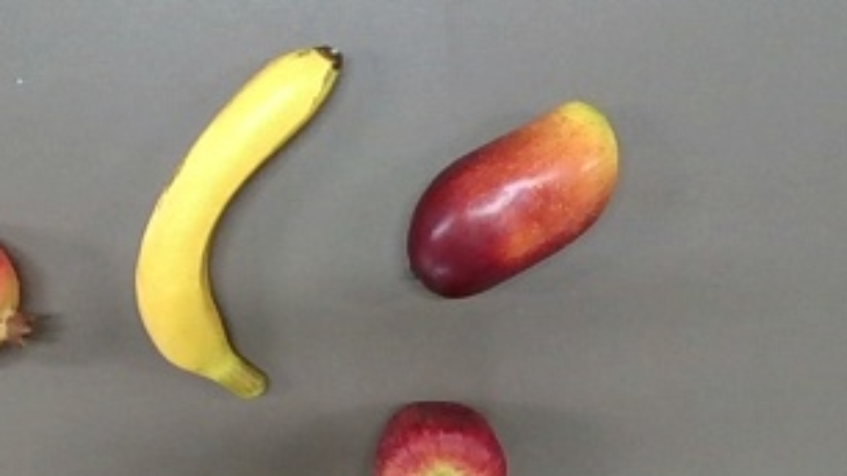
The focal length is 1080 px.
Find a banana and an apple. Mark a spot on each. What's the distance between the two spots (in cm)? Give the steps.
Banana: pixel (272, 106), depth ≈ 53.1 cm
Apple: pixel (438, 455), depth ≈ 54.2 cm
Offset across the image ≈ 19.3 cm
Depth offset = 54.2 - 53.1 = 1.1 cm
Straight-line distance = √(offset across the image² + depth offset²) = √(19.3² + 1.1²) = 19.3 cm
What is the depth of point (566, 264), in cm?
57.7
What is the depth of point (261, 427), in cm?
59.8
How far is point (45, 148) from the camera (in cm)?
57.1
